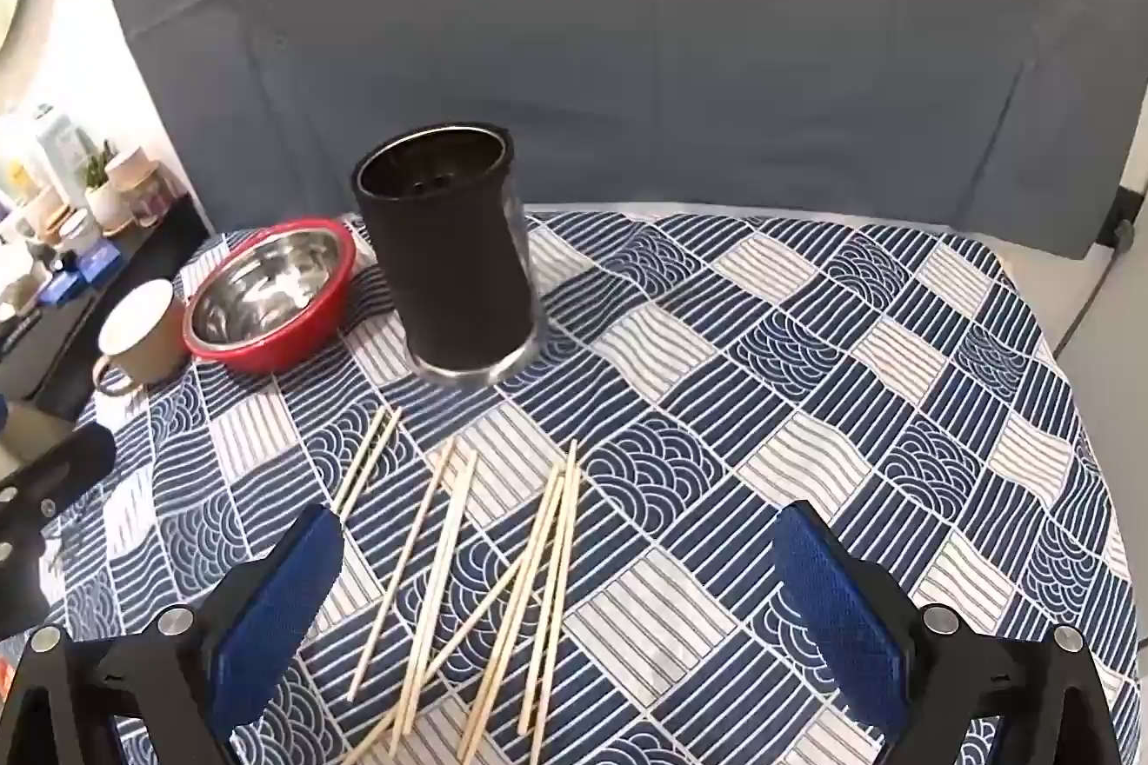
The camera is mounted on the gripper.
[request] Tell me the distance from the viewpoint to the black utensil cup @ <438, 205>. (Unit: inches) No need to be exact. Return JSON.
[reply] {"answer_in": 12}
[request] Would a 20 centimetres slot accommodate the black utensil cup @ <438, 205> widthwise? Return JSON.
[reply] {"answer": true}
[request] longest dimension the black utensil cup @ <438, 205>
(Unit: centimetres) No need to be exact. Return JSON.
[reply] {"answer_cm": 19}
